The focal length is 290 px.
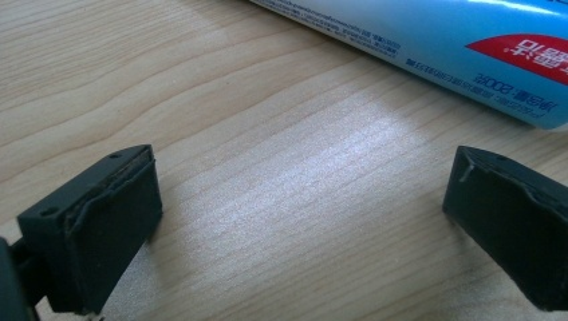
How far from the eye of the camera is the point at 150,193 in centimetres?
7.9

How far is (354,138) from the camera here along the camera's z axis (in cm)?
10.9

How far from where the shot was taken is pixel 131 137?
0.11 m

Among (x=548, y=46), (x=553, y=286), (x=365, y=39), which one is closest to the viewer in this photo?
(x=553, y=286)

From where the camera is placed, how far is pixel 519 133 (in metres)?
0.11

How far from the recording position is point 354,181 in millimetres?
103

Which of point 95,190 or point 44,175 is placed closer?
point 95,190

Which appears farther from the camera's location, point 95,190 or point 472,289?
point 472,289

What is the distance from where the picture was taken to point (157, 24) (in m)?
0.13

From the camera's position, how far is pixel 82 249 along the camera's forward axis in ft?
0.19

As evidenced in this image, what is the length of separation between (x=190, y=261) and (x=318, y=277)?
0.04 metres

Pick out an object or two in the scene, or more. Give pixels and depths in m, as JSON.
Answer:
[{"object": "blue toothpaste tube", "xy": [454, 54], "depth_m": 0.096}]

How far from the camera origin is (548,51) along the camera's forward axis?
0.274 ft

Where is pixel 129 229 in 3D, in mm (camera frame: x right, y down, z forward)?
(-38, 17, 71)

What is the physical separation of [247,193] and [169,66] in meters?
0.06

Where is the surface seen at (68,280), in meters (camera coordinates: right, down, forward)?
(-0.042, 0.023, 0.056)

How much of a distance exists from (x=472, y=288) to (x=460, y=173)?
0.04m

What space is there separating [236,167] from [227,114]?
22 mm
